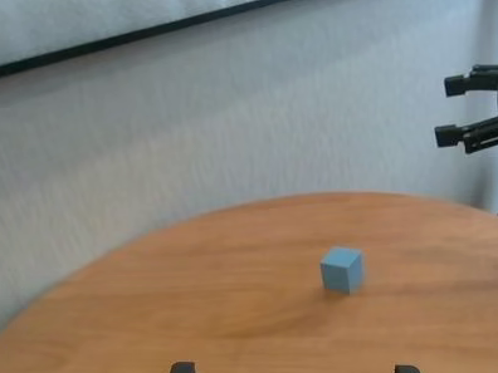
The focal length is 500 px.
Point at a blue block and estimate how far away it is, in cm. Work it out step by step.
Position in the image: (340, 266)
Endpoints: (342, 248), (342, 291)
Size in the image = 291 - 248 = 43 px
Real size ≈ 4.3 cm
Distance from the camera = focal length * real size / size in the image = 500 * 4.3 / 43 = 50.0 cm
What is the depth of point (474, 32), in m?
1.448
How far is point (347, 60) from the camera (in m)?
0.987
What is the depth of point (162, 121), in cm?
67.8
